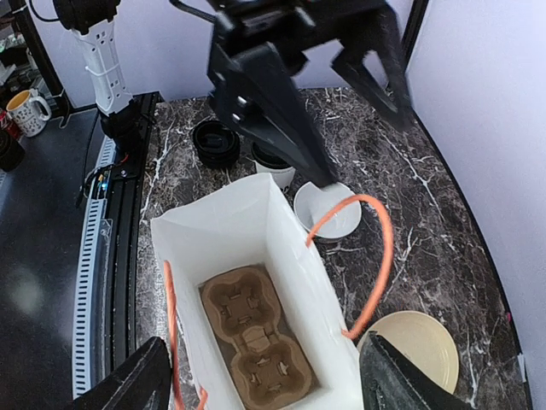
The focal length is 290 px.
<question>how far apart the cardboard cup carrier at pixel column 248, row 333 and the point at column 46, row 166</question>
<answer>64.6 centimetres</answer>
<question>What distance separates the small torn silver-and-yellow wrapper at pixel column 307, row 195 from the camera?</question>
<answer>Not found</answer>
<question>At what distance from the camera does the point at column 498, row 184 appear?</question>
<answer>47.9 centimetres</answer>
